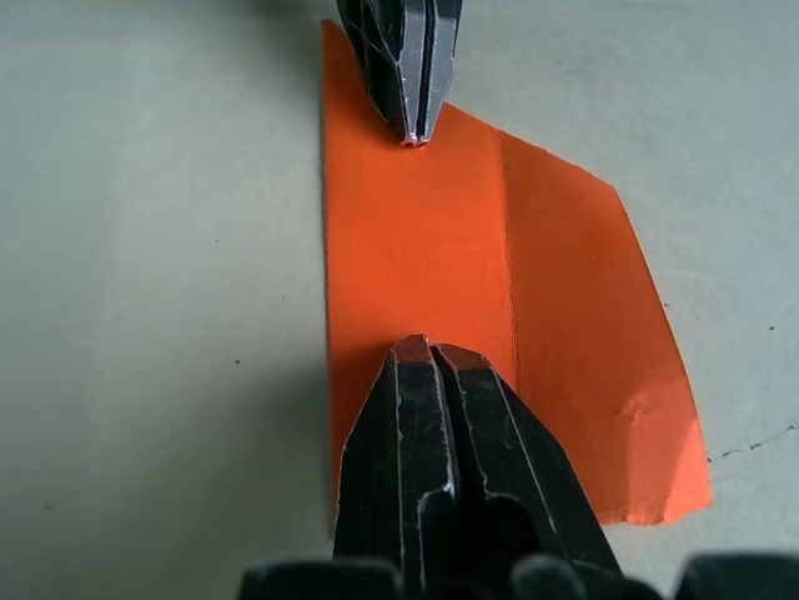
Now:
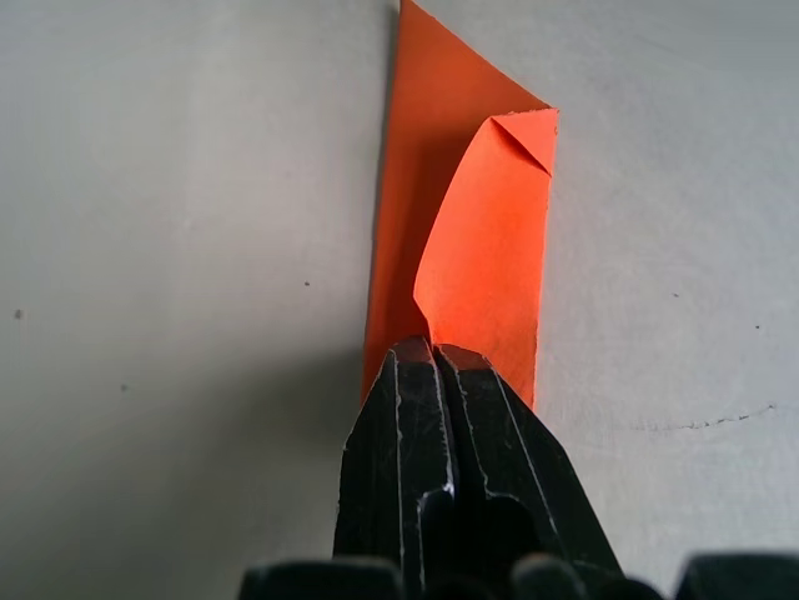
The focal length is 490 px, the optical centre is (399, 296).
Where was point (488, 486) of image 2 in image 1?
on the gripper
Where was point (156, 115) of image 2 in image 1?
[80, 212]
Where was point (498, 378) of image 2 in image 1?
on the gripper
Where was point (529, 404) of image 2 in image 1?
hidden
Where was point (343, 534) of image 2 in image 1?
on the gripper
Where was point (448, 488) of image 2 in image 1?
on the gripper
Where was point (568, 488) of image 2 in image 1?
on the gripper
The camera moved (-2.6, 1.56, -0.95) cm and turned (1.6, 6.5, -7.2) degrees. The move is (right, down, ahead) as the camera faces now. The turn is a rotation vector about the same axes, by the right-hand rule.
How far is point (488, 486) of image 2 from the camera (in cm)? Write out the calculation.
Match in image 1: it moves with the camera, so can't triangulate
Estimated depth ≈ 5.9 cm
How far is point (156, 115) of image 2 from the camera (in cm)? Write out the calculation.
Match in image 1: (80, 212)
Lens distortion: small
Without the rotation = (80, 212) rotated by (-1.6, -6.5, 7.2) degrees = (10, 173)
Parallax in x = 10 - 156 = -146 px
Pixels from centre = 10 - 399 = -389 px
Depth = (focal length × move right - pixels from centre × move ahead) / parallax = (490 × (-2.6) - (-389) × (-0.95)) / (-146) = (-1274 - 369.55) / (-146) = -1643.55 / (-146) = 11.3 cm
